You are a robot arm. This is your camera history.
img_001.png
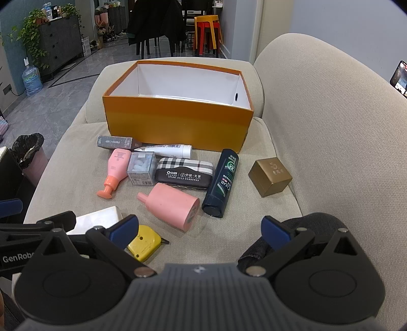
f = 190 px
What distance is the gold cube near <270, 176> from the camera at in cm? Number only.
34.1
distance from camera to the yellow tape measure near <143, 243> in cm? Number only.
28.0
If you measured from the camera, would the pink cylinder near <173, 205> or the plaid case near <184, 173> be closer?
pink cylinder
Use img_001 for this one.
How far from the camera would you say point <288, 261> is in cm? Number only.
6.2
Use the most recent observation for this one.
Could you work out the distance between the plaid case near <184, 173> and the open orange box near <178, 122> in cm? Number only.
10.4
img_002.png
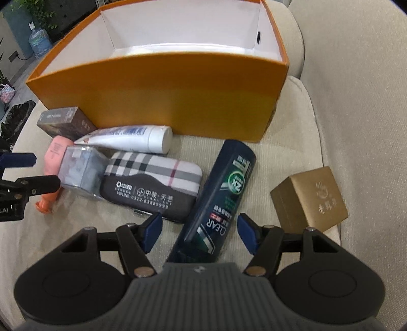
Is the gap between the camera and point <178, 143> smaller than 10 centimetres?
No.
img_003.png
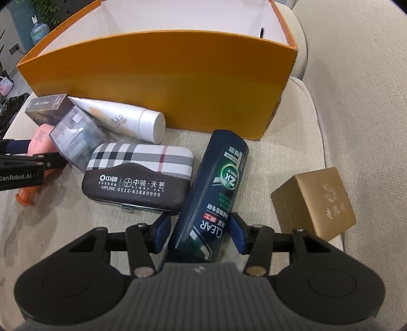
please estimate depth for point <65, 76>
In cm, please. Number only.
14.1
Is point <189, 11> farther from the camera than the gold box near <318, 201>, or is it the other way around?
point <189, 11>
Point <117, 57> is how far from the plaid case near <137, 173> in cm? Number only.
10.1
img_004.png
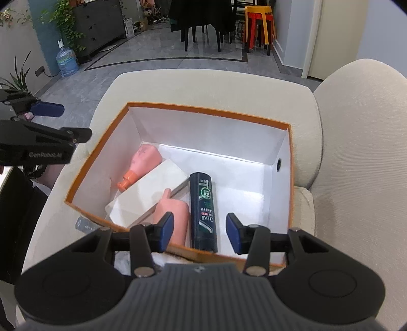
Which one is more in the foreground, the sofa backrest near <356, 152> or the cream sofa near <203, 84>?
sofa backrest
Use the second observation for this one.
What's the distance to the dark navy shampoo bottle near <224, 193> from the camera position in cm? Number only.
15.6
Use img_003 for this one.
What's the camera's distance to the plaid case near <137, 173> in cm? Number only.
15.0
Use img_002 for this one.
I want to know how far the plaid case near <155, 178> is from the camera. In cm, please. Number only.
17.7
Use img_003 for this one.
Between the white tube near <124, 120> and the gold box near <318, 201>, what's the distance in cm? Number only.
18.3
